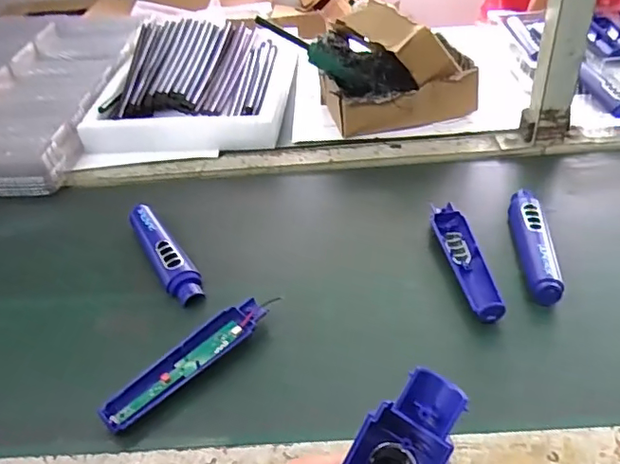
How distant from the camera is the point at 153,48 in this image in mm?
973

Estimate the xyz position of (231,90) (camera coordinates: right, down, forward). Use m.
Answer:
(-0.125, -0.226, 0.888)

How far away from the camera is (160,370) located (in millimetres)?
505

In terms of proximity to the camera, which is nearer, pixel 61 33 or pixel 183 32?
pixel 183 32

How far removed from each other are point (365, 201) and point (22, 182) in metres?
0.47

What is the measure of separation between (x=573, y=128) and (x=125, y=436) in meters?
0.67

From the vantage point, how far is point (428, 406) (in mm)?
246

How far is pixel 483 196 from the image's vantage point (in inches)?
29.89

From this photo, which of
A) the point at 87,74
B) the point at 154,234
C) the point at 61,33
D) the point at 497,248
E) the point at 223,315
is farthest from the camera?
the point at 61,33

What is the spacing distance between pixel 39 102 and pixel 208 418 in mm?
642

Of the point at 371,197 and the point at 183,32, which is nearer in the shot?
the point at 371,197

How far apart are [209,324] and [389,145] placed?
392 millimetres

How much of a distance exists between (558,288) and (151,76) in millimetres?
695

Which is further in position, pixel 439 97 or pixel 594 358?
pixel 439 97

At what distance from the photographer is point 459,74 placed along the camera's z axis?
774 mm

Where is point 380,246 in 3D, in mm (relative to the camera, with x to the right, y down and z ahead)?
(102, 21, 807)

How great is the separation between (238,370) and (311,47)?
0.49 m

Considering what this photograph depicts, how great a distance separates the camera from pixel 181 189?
0.76m

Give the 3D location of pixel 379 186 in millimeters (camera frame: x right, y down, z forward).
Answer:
(99, -66, 794)

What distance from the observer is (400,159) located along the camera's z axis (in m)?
0.76

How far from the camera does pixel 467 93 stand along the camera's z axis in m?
0.79

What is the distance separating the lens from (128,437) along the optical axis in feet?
1.55

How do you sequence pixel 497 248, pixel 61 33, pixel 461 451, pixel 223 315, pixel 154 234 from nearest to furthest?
pixel 461 451 < pixel 223 315 < pixel 154 234 < pixel 497 248 < pixel 61 33
